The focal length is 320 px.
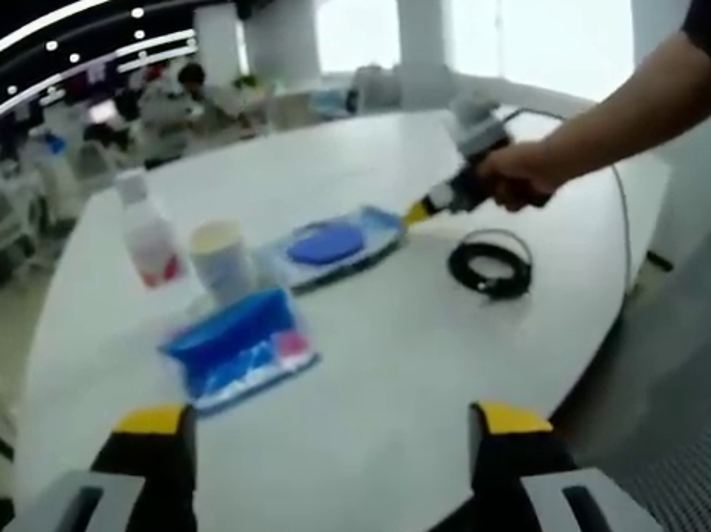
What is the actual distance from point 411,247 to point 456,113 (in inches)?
7.30

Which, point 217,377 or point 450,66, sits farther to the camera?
point 450,66

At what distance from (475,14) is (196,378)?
3.120 metres

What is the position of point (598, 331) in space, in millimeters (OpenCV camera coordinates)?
(274, 70, 282)

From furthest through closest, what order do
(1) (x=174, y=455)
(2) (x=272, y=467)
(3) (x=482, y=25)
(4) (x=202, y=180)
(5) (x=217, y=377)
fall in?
(3) (x=482, y=25)
(4) (x=202, y=180)
(5) (x=217, y=377)
(2) (x=272, y=467)
(1) (x=174, y=455)

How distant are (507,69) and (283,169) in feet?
7.910

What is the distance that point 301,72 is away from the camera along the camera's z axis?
430.5 centimetres

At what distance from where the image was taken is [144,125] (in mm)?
2346

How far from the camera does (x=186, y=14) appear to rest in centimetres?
373.8

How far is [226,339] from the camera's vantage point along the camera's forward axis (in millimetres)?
263

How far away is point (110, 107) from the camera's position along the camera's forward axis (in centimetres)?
210.5

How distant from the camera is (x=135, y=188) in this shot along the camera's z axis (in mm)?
241

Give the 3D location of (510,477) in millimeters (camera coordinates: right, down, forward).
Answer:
(43, 56, 66)

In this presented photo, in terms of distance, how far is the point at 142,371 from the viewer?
265mm

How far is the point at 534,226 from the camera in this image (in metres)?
0.472

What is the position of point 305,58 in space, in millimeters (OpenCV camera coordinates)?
(-675, -3113, 4100)

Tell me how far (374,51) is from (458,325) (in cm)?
385.5

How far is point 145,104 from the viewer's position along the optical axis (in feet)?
7.419

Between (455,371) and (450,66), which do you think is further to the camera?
(450,66)

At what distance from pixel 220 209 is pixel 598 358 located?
63.9 centimetres

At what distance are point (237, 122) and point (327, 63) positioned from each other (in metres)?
1.985

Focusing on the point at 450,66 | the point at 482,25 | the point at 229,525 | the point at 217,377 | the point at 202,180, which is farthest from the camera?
the point at 450,66

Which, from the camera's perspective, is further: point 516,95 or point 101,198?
point 516,95
